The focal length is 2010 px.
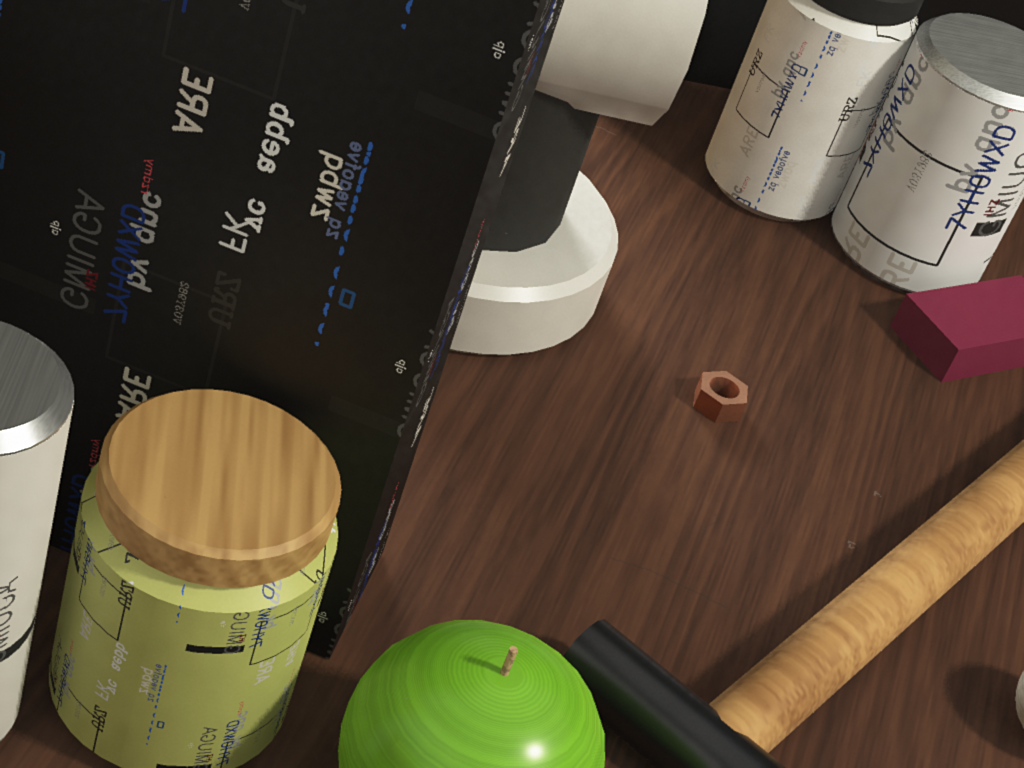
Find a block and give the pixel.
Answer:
[965,327]

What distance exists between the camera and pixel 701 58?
3.279ft

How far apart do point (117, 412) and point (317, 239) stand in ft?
0.33

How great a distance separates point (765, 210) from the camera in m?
0.92

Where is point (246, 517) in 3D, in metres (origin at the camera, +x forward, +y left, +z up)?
(0.553, 0.073, -0.037)

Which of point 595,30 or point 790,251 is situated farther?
point 790,251

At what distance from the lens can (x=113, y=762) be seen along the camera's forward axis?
595 mm

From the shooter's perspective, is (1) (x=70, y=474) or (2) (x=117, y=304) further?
(1) (x=70, y=474)

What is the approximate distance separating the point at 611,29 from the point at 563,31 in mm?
17

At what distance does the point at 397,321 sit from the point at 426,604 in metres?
0.15

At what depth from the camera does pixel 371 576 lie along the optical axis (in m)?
0.69

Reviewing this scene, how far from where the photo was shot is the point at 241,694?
580 millimetres

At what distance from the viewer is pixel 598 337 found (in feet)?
2.71

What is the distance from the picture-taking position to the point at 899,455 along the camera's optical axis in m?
0.82

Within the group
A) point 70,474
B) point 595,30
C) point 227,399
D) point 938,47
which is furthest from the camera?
point 938,47

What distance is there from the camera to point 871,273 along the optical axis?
91.1 cm

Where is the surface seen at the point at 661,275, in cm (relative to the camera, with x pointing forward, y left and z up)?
(87.3, -6.5, 4.7)

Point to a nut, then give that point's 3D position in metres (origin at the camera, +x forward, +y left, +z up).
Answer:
(720, 396), at (0.802, -0.083, -0.005)

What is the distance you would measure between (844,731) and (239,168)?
11.72 inches
